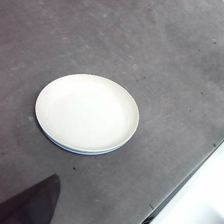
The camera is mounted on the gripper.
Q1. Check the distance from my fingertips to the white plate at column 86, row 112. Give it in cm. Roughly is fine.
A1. About 40 cm.

